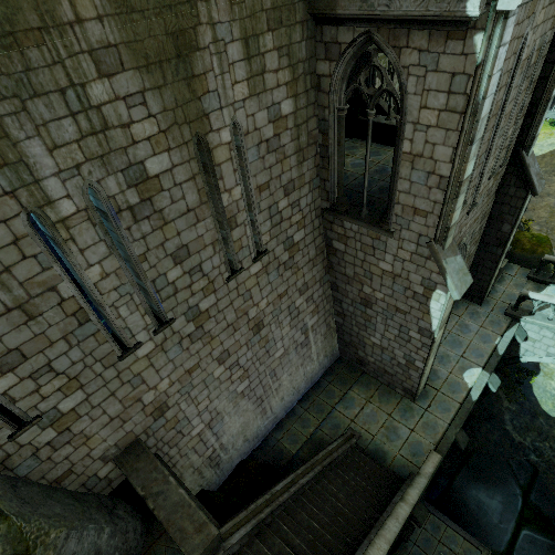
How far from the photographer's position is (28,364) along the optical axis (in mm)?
6438

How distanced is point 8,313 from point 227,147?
16.7 ft

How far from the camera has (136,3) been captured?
5.66 meters

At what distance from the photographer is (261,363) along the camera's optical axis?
1159 cm

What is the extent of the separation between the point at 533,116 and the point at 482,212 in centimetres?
331

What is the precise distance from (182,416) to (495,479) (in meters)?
16.5

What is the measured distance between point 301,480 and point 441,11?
37.0ft

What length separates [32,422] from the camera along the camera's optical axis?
6.81 m

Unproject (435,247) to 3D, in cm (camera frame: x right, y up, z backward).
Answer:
(413, 76, -914)

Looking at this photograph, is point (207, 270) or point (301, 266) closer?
point (207, 270)

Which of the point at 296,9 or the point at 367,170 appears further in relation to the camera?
the point at 367,170

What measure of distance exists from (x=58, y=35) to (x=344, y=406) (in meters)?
13.3

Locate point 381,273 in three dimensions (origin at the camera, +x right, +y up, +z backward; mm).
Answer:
(3305, 87, -11010)

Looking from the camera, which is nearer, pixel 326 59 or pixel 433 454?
pixel 326 59

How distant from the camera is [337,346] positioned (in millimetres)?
15159

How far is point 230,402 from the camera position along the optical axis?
1106cm

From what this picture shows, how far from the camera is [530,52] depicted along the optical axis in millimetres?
9499

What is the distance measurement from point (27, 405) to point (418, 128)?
31.9ft

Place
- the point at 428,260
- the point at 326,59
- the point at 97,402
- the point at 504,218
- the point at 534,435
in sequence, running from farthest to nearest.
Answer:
the point at 534,435
the point at 504,218
the point at 428,260
the point at 326,59
the point at 97,402

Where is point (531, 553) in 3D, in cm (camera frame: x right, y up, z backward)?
(1125, -1222, -1429)

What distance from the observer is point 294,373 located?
1327cm

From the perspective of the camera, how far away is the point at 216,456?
11348mm

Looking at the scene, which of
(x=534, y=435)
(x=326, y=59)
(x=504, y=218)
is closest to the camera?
(x=326, y=59)
